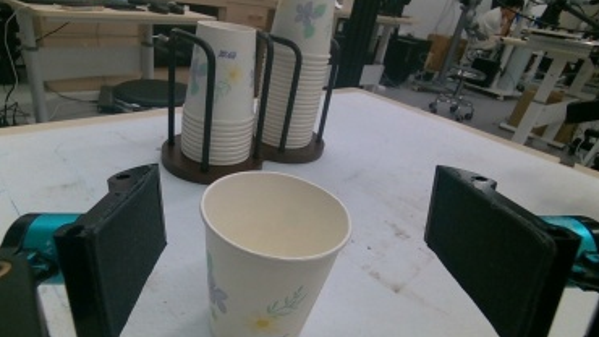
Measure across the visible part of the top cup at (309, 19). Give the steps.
True span ~ 5.8 cm
Opposite edges: (275, 16), (332, 21)
Apparent span = sqrt((332 - 275)**2 + (21 - 16)**2) = 57 px
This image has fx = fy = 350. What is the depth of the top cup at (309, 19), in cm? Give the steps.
Distance = focal length * true span / apparent span = 350 * 5.8 / 57 = 35.6 cm
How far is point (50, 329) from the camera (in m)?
0.185
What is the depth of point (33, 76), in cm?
153.0
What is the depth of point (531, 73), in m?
4.714
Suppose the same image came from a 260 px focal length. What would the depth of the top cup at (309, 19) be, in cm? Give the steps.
Distance = focal length * true span / apparent span = 260 * 5.8 / 57 = 26.5 cm
